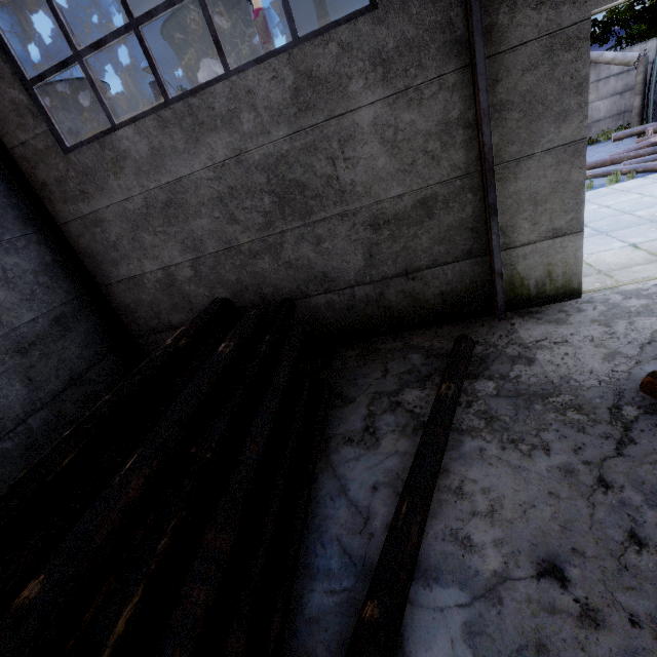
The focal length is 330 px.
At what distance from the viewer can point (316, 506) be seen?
148 inches

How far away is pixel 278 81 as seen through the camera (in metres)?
4.78

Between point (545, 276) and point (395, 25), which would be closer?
point (395, 25)

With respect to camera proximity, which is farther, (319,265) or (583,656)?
(319,265)

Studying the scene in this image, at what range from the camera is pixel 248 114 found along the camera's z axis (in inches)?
199

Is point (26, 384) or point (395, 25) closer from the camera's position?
point (395, 25)

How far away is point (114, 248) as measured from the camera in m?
6.53

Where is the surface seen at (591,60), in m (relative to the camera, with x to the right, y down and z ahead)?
(12.82, -13.07, 16.00)

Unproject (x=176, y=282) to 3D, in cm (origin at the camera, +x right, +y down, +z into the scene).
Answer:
(-311, -93, 670)

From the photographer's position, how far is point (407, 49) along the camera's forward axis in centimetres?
440

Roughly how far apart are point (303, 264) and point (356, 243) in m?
1.06

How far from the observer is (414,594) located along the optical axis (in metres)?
2.77

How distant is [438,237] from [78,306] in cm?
714

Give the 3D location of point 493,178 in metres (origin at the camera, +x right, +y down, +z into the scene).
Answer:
(2.39, -2.18, 4.76)

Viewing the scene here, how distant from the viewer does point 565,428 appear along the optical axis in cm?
366

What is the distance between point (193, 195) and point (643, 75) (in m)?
21.7

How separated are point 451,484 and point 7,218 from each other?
8191mm

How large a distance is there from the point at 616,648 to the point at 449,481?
156 centimetres

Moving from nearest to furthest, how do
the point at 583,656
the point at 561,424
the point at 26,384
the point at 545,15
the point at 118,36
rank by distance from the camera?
the point at 583,656 → the point at 561,424 → the point at 545,15 → the point at 118,36 → the point at 26,384

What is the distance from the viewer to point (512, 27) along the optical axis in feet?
13.6

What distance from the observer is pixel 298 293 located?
252 inches

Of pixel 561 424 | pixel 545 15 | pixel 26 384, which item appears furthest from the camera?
pixel 26 384

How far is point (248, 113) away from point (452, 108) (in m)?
3.00
